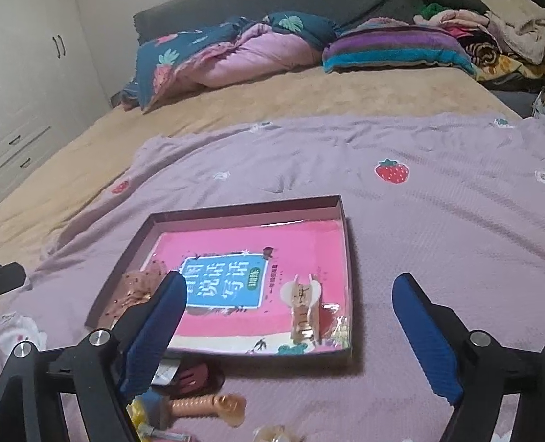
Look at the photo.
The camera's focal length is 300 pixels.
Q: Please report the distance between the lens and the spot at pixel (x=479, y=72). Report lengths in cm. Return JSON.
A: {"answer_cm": 109.2}
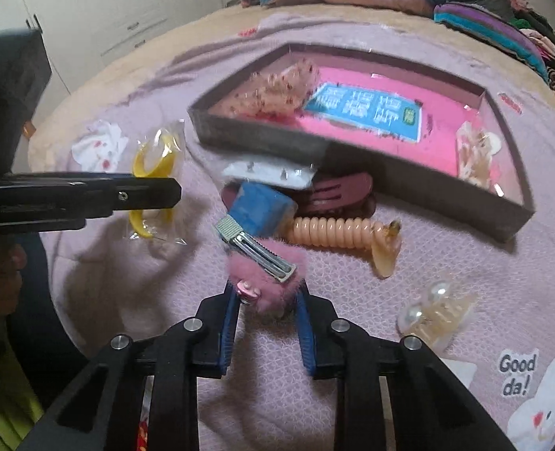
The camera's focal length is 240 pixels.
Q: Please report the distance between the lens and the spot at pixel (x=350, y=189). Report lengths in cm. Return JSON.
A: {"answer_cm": 15.2}
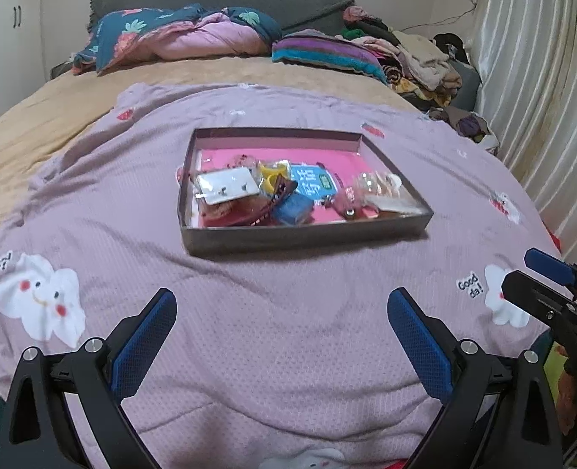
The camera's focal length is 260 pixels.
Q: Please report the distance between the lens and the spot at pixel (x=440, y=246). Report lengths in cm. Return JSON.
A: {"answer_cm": 31.2}
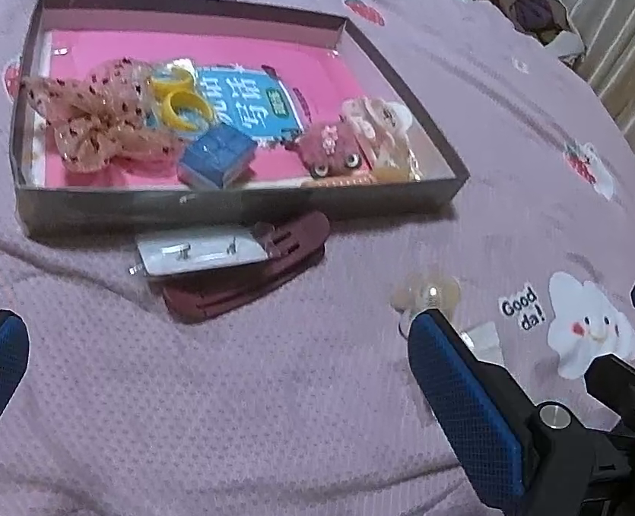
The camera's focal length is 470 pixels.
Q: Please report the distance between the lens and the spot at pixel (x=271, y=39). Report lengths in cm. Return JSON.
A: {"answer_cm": 41.5}
